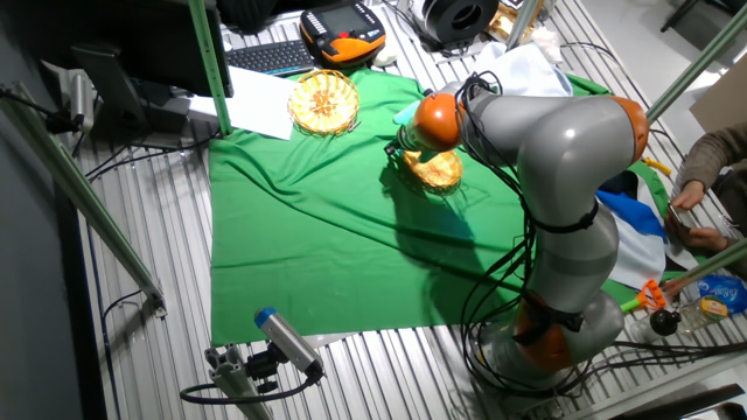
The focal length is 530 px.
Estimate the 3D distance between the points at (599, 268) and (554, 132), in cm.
26.0
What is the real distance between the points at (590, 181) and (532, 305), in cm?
27.2
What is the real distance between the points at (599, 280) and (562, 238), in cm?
11.1
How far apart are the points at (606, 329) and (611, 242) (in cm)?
20.4
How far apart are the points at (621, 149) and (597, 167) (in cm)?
4.6
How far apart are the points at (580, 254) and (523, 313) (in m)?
0.167
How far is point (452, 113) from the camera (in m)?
1.096
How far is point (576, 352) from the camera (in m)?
0.942
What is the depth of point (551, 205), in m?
0.803
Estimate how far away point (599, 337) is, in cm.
96.1
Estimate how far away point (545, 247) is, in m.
0.898
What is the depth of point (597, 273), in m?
0.879
